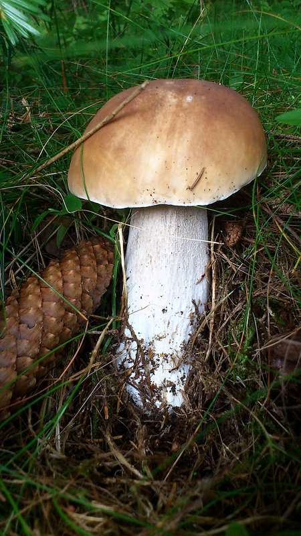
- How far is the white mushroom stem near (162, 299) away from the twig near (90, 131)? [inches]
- Straight-line distance, the white mushroom stem near (162, 299) to the twig near (90, 131): 3.5 inches.
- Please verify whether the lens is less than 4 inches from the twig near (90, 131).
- no
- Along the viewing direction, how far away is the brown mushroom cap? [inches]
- The camera sees the brown mushroom cap at a depth of 7.8 inches.
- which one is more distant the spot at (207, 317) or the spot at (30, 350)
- From the camera's viewpoint, the farther of the spot at (207, 317) and the spot at (30, 350) is the spot at (207, 317).
